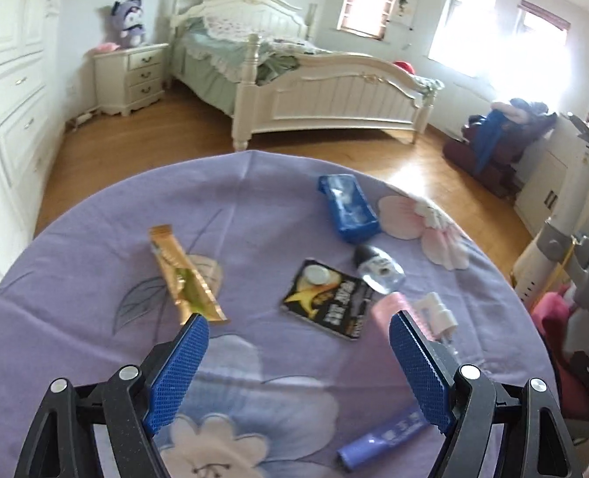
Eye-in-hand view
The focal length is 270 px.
### Is the blue tissue pack at (347, 207) less than 20 centimeters from the camera?
No

### What is the Euclidean distance between the purple flowered tablecloth at (89, 272) and the blue tissue pack at (347, 207)? Use a full sentence.
Measured in 3D, the distance from the purple flowered tablecloth at (89, 272) to the blue tissue pack at (347, 207) is 25.1 centimeters.

### Between the gold wrapper at (185, 277) and the point at (387, 206), what's the distance? Use a full sentence.
The Euclidean distance from the gold wrapper at (185, 277) to the point at (387, 206) measures 22.6 centimeters.

### Compare the purple tube at (382, 438) with the black battery pack at (329, 303): which one is closer to the camera? Use a full sentence.
Of the black battery pack at (329, 303) and the purple tube at (382, 438), the one nearer the lens is the purple tube.

### Estimate the distance between the camera and the purple flowered tablecloth at (89, 272). Use a full sentence.
Judging by eye, the purple flowered tablecloth at (89, 272) is 17.3 centimeters from the camera.

